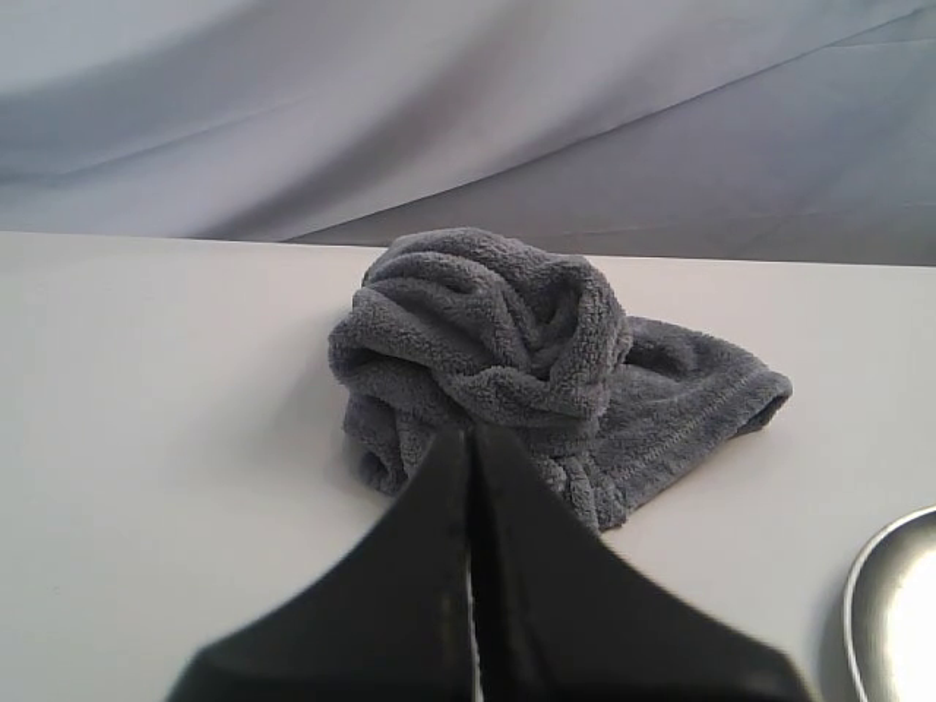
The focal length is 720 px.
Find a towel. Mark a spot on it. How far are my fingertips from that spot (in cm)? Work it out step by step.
Where the fingertips would meet: pixel (475, 510), depth ~ 12.0 cm
Towel: pixel (473, 325), depth ~ 41.4 cm
Forward = object depth - fingertip depth = 41.4 - 12.0 = 29.4 cm
Right of the fingertips ~ 0.3 cm
Down from the fingertips ~ -2.8 cm
Total distance = sqrt(forward**2 + right**2 + down**2) = sqrt(29.4**2 + 0.3**2 + (-2.8)**2) = 29.5 cm
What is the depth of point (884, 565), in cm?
36.0
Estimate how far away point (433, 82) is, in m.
1.020
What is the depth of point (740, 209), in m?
1.100
